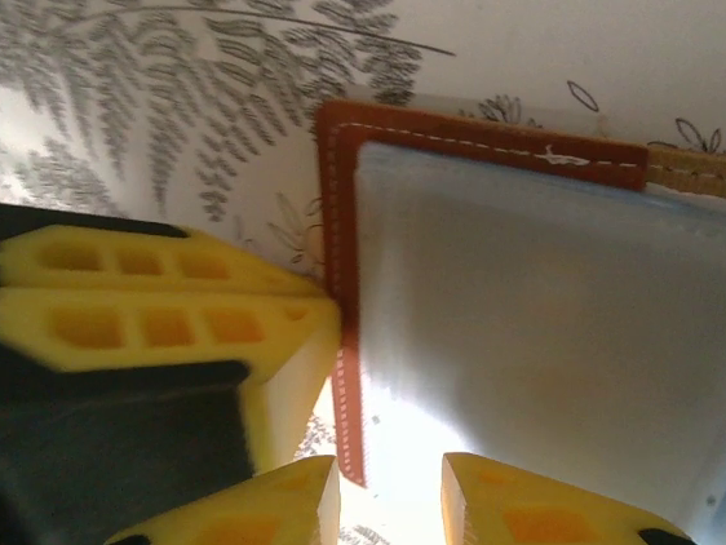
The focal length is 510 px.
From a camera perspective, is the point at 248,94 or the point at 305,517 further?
the point at 248,94

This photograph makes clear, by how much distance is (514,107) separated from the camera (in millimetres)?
77

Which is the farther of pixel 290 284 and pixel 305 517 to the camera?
pixel 290 284

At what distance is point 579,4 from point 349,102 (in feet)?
0.138

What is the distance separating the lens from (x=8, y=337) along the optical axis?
69 mm

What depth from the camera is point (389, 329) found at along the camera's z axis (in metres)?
0.106

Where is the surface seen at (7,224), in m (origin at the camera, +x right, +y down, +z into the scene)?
(-0.064, -0.009, 0.093)

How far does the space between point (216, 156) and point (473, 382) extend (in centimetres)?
7.9

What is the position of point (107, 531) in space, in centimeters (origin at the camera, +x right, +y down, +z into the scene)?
(-4.0, 4.0, 7.9)

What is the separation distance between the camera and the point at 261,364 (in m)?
0.084

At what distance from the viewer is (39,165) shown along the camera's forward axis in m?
0.178

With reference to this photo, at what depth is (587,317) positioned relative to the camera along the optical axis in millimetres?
79

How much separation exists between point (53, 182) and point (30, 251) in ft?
0.350

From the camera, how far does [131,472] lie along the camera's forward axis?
0.075 metres

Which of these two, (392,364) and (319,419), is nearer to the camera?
(392,364)

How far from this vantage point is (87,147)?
0.155m

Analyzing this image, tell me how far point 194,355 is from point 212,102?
0.063 m

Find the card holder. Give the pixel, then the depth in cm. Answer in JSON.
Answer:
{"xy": [340, 233], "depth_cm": 10.6}
